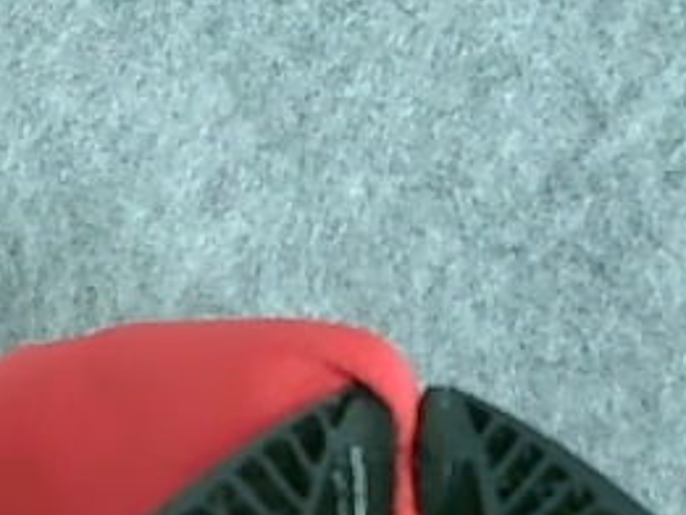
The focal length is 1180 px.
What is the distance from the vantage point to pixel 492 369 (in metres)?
0.178

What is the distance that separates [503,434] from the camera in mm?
121

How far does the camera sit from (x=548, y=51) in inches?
7.26

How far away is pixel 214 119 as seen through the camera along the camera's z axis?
0.674 feet

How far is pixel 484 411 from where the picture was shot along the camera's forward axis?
0.410 feet

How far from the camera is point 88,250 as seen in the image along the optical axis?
0.210m

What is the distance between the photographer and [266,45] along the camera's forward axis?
20.4 centimetres

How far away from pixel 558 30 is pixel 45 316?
9.8 centimetres

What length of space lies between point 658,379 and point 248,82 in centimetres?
8.5

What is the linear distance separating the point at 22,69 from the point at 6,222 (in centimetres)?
2.8

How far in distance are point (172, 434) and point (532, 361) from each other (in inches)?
2.26

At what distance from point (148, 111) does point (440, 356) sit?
0.224 feet

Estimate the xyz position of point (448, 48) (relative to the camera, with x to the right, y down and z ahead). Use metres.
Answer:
(0.017, -0.034, 0.191)

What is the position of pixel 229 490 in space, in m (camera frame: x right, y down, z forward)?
(-0.010, 0.021, 0.112)

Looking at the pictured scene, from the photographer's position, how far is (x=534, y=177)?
0.181 metres

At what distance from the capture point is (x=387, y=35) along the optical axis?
0.642 ft

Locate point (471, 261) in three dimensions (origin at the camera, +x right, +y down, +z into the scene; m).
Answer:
(0.020, 0.001, 0.183)

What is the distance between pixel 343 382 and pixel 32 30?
114 mm

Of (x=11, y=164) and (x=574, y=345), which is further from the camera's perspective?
(x=11, y=164)
